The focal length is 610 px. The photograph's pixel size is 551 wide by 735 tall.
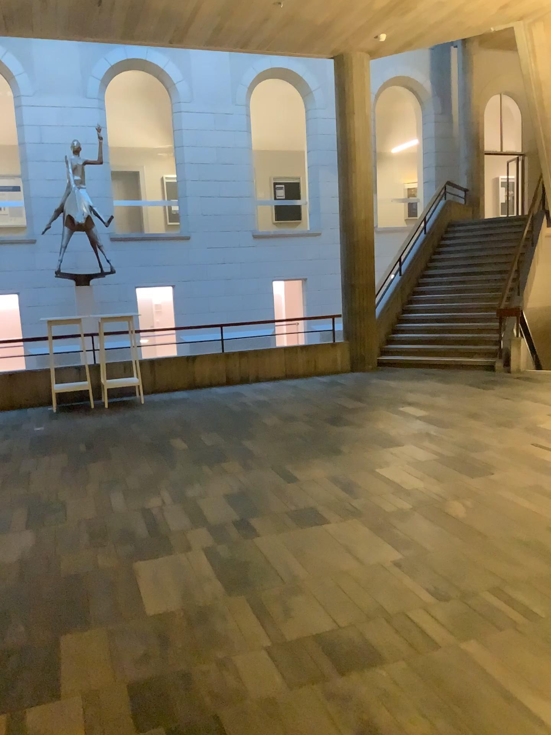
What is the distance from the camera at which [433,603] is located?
286 centimetres

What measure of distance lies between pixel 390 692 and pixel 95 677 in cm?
116

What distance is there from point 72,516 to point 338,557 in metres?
1.87

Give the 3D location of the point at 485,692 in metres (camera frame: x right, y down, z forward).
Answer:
(0.78, 1.23, 2.25)

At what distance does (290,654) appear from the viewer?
2529 millimetres

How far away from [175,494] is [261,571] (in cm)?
139

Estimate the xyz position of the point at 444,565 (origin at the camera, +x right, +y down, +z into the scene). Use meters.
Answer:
(0.90, 1.09, 3.22)

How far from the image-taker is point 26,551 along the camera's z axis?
11.9ft

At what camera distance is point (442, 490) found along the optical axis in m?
4.26

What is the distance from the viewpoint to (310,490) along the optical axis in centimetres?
439

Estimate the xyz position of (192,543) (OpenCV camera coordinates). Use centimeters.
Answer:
(-49, 109, 363)

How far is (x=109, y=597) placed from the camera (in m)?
3.05

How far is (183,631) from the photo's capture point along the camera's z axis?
273 centimetres

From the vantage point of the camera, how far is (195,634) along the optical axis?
2.70m

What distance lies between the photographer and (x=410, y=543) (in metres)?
3.51
